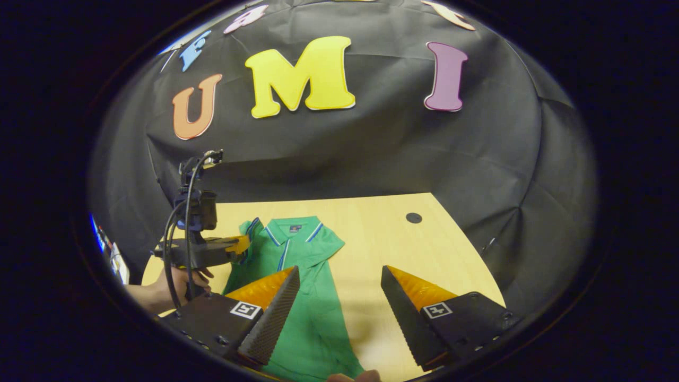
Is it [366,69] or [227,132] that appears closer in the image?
[366,69]

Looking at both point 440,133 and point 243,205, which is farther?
point 243,205

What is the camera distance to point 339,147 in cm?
52.7

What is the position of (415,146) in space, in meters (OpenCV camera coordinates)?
(0.249, -0.188, 0.510)

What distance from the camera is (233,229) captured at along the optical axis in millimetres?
467

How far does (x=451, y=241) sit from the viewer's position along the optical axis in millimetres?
404

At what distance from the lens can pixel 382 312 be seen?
0.26 meters

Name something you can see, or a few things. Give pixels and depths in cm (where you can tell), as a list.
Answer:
- sleeve (250,228)
- shirt (313,307): 27.1 cm

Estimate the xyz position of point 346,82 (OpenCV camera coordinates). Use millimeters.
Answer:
(15, -365, 383)

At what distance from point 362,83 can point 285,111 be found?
0.25 m

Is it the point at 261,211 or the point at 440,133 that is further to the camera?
the point at 261,211

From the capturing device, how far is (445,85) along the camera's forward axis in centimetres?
33.2

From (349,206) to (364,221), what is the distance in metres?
0.10

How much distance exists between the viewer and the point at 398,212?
535 mm

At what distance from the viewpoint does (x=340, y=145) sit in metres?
0.52

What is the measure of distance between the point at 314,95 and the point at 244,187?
49.8cm

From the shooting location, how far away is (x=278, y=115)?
0.46 m

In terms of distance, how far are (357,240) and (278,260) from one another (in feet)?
0.71
